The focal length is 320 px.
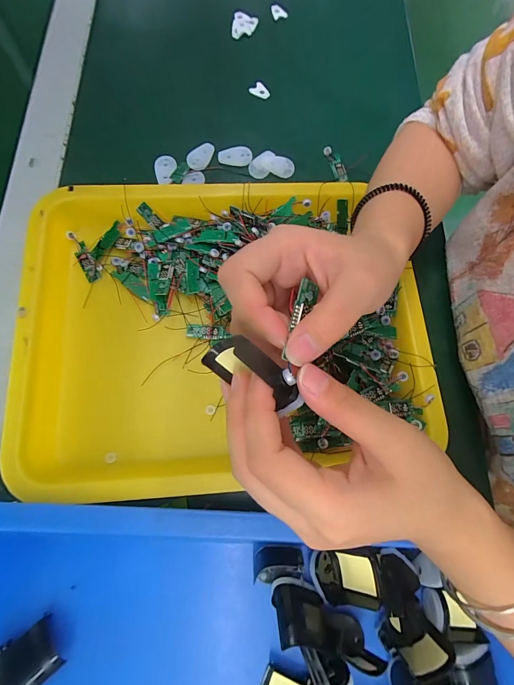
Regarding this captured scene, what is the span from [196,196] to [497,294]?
0.842ft

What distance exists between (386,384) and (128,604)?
0.835 feet

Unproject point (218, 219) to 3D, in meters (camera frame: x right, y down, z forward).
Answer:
(-0.036, -0.114, 0.300)

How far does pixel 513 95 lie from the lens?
8.05 inches

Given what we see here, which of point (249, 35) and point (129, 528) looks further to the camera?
point (249, 35)

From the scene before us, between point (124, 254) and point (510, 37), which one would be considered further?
point (124, 254)

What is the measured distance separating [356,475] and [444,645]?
18.2cm

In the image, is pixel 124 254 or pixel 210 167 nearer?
pixel 124 254

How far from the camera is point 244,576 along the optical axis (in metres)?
0.238

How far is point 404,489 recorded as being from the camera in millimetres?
132

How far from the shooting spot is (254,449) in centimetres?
13.2

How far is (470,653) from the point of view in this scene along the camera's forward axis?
216 millimetres

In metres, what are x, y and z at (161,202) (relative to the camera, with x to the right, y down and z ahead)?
(-0.089, -0.129, 0.297)

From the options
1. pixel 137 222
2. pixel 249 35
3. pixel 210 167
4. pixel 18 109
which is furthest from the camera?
pixel 18 109

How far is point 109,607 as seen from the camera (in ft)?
0.770

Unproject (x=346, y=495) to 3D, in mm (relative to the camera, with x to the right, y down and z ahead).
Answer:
(35, 60, 126)

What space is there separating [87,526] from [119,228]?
24.9 centimetres

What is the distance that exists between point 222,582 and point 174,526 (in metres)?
0.067

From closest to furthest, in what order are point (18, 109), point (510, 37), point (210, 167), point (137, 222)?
point (510, 37) < point (137, 222) < point (210, 167) < point (18, 109)

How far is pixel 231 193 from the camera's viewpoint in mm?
300

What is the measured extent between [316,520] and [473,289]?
0.231m

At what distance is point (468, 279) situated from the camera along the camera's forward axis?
27.4 cm

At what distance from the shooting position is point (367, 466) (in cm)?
14.2
